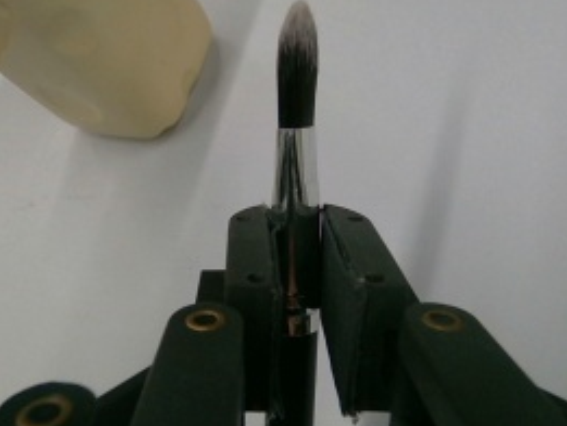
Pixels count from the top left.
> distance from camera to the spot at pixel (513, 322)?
The spot at pixel (513, 322) is at a depth of 6.9 in.
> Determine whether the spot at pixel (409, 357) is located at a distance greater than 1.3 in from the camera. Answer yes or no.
yes
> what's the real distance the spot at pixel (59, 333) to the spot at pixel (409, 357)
Between the spot at pixel (59, 333) and the spot at pixel (409, 357), the distance is 8.3 in.
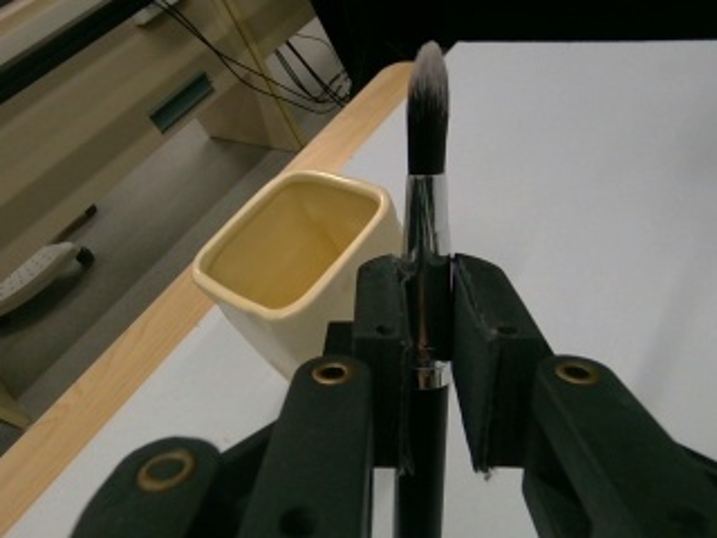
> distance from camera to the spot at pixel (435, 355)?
The spot at pixel (435, 355) is at a depth of 3.7 in.
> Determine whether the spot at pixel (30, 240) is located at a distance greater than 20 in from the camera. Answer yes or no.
yes
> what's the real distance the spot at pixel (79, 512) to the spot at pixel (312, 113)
Between the spot at pixel (79, 512) and the spot at pixel (312, 113), the distance is 63.5 in.
